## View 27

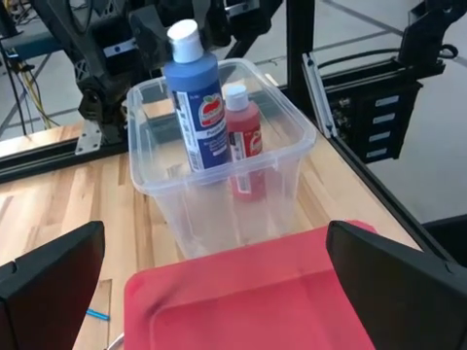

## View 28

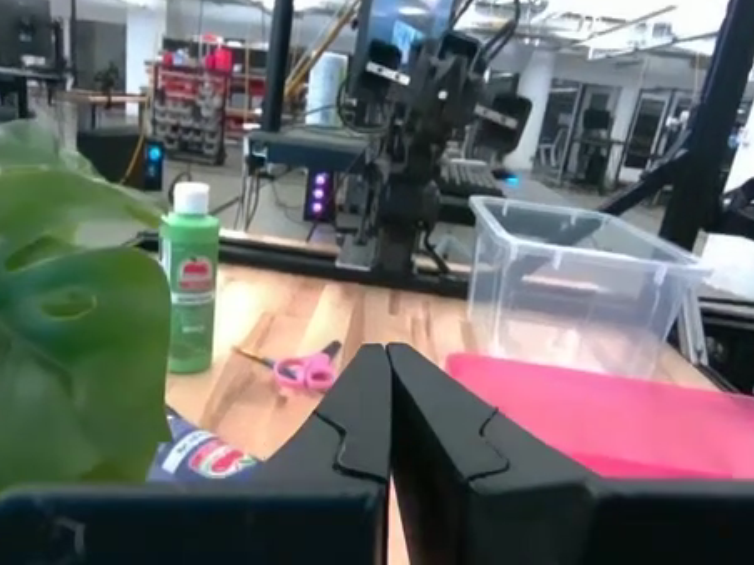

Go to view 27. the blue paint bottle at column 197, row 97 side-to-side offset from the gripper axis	left: 0.004 m
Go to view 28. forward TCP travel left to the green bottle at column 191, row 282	0.324 m
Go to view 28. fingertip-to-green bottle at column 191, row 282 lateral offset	left: 0.133 m
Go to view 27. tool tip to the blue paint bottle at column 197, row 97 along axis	0.186 m
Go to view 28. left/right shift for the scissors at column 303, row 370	left: 0.041 m
